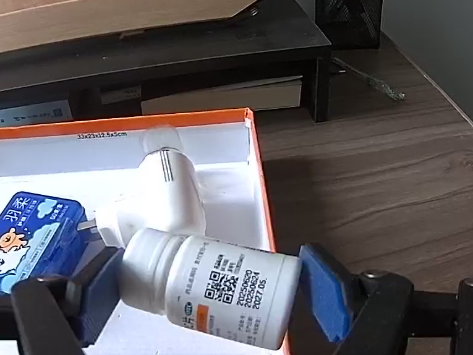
The photo places the pill bottle at (x=214, y=287) at a depth of 121mm.
The distance between the lens and the orange-rimmed white cardboard tray is 365mm.
A gripper closing on the pill bottle at (x=214, y=287) needs an opening of about 27mm.
